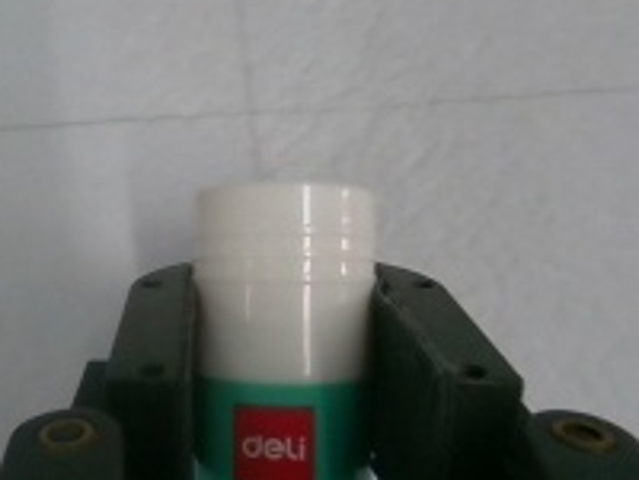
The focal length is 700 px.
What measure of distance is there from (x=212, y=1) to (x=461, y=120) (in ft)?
0.173

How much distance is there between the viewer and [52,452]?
0.063 m

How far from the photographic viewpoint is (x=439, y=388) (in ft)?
0.247

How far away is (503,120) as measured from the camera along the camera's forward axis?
0.468ft

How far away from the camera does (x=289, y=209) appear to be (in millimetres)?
88

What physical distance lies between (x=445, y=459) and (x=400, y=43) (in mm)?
89

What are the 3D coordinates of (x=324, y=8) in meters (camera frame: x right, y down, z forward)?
(0.000, -0.044, 0.137)

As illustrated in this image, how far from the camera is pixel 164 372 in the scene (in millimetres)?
72

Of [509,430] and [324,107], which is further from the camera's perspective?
[324,107]

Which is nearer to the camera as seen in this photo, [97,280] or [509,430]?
[509,430]

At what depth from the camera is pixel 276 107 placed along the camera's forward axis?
0.132m

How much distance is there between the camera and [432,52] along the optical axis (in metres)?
0.141

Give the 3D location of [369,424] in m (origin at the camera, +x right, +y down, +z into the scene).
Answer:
(0.006, 0.024, 0.091)

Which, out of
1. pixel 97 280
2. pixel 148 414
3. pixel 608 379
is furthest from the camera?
pixel 608 379

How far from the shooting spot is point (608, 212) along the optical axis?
145 mm

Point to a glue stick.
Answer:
(285, 382)

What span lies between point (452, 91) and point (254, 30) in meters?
0.040

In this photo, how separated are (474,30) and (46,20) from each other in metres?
0.082
